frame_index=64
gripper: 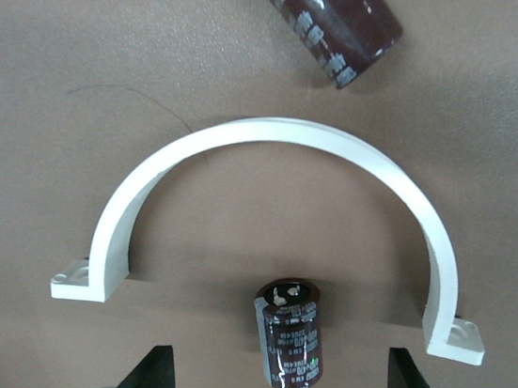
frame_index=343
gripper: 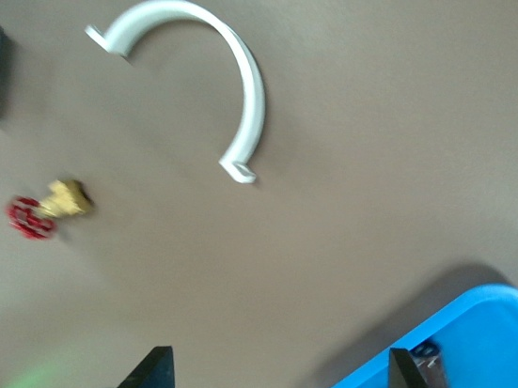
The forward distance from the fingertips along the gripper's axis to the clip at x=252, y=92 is 159 mm.
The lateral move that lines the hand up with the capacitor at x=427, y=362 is 122 mm right.
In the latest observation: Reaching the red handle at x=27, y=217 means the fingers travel 291 mm left, 55 mm up and 233 mm forward.
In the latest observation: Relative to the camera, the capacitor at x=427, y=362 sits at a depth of 328 mm.
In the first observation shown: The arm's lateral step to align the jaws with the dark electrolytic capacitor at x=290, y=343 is 5 mm right.
